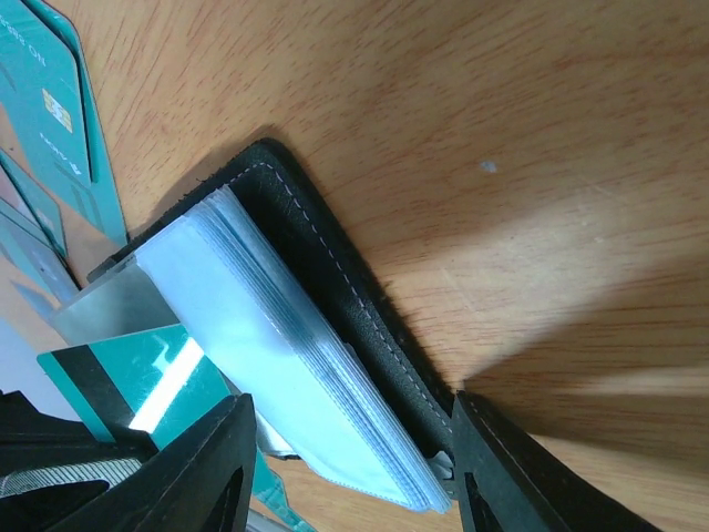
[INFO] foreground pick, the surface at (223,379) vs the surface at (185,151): surface at (185,151)
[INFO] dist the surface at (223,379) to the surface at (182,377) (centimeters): 1.3
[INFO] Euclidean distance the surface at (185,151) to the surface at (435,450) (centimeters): 9.1
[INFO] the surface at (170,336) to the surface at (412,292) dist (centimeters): 9.1
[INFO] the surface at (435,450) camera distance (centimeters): 10.4
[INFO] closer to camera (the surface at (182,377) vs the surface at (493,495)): surface at (493,495)
